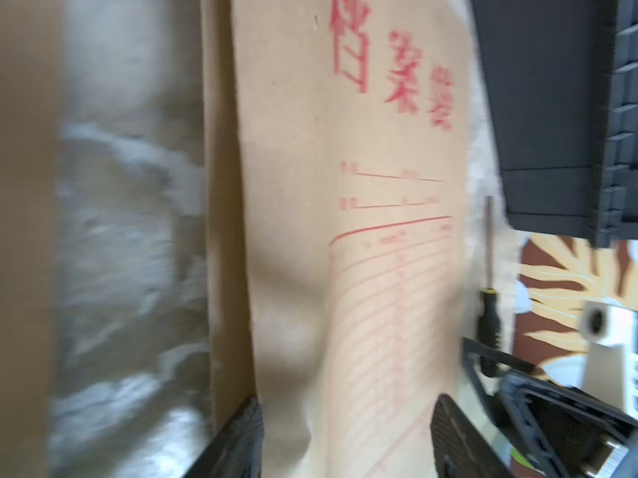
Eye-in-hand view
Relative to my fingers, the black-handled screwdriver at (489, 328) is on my right.
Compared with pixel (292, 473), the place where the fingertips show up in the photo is higher.
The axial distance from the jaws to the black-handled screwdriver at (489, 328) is 20 centimetres.
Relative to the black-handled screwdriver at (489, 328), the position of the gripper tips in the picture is lower.
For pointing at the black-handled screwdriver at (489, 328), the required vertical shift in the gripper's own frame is down.
